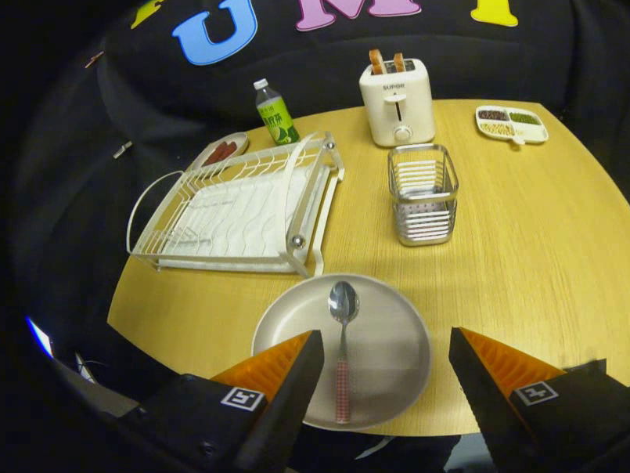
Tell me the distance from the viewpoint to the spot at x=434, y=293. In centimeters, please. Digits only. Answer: 25.1
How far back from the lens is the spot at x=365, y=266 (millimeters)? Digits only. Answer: 309
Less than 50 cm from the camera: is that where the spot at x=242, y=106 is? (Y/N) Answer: N
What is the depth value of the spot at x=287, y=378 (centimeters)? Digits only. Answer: 9.6
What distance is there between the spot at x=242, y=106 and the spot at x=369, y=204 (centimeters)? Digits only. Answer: 68.6
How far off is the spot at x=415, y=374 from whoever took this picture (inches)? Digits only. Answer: 7.9
